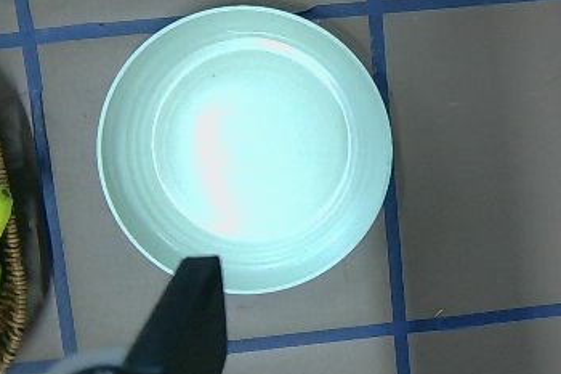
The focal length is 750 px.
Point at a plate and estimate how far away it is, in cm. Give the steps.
Position in the image: (244, 137)
Endpoints: (104, 102), (383, 193)
Apparent size = √((383 − 104)² + (193 − 102)²) = 293 px
Actual size ≈ 19.6 cm
Depth = focal length × actual size ÷ apparent size = 750 × 19.6 ÷ 293 = 50.2 cm
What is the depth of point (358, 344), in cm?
55.2
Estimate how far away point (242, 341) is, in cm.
54.5
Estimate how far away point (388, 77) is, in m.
0.529
